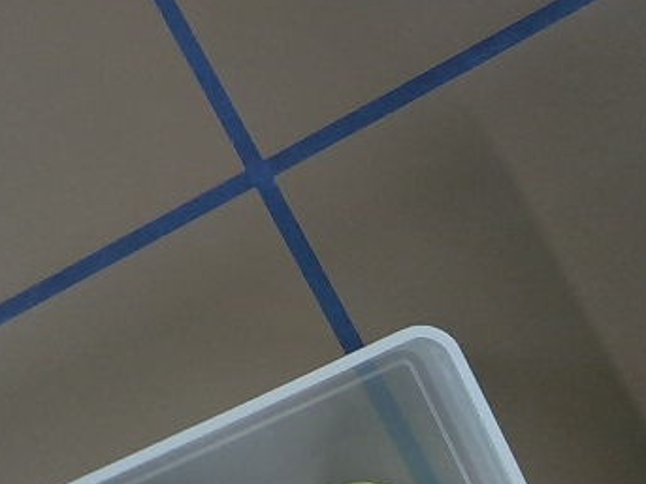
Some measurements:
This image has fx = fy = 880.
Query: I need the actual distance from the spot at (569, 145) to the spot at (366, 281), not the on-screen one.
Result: ~0.116 m.
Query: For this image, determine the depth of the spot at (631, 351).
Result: ~0.424 m.
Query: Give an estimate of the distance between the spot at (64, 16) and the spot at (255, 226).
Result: ~0.152 m.
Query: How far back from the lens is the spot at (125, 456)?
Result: ~0.430 m.
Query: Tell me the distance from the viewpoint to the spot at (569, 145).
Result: ~0.431 m.
